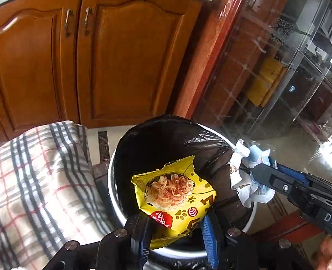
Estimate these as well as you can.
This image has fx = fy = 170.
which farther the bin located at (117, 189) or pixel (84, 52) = pixel (84, 52)
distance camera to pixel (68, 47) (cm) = 47.5
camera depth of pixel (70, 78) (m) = 0.552
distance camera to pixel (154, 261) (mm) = 153
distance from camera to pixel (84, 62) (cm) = 52.1
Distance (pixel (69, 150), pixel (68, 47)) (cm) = 46.7
